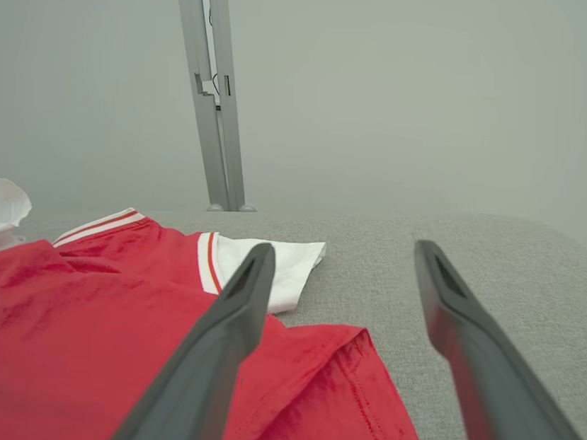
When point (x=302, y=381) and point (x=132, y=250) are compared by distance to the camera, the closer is point (x=302, y=381).
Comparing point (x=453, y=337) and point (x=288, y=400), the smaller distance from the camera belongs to point (x=453, y=337).
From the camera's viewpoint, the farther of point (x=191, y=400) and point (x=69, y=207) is point (x=69, y=207).
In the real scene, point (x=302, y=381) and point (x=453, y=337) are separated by 155 millimeters, point to point.
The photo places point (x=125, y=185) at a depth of 778 millimeters.
